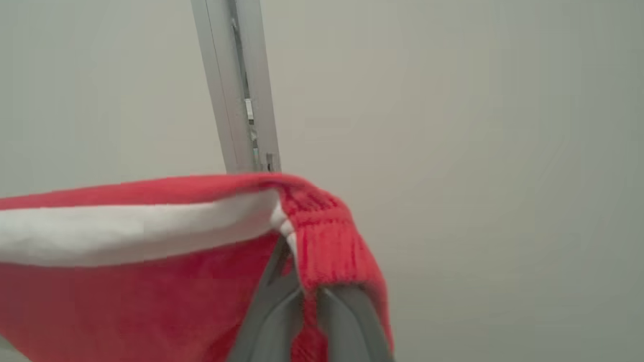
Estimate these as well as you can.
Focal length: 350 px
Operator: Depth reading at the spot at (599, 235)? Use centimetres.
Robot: 35.9 centimetres.
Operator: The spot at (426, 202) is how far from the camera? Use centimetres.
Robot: 40.4 centimetres.
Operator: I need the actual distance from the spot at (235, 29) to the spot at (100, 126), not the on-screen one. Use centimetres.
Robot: 26.7 centimetres.
